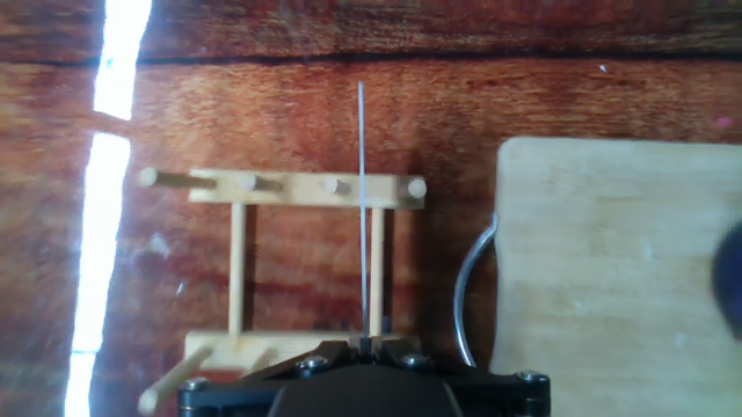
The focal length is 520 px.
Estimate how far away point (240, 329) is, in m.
0.358
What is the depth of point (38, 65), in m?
0.362
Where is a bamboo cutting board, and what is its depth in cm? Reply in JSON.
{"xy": [619, 209], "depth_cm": 34.6}
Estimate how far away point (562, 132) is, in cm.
36.4
